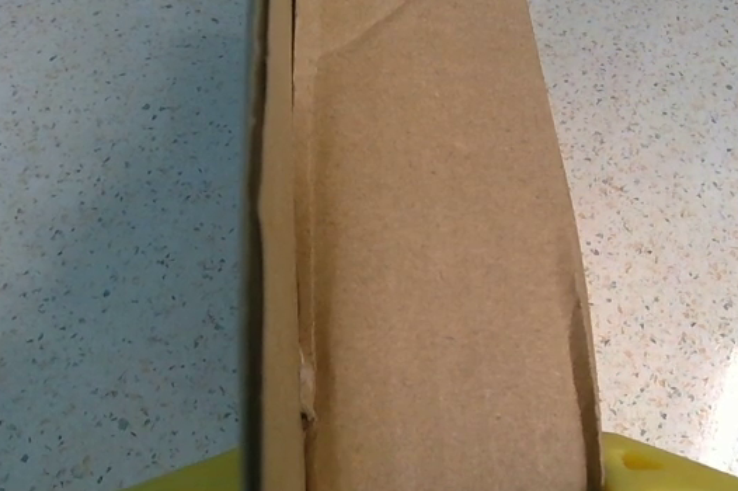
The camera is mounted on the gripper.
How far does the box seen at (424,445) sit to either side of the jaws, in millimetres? 3 mm to the left
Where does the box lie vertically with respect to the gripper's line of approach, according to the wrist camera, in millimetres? 17 mm up
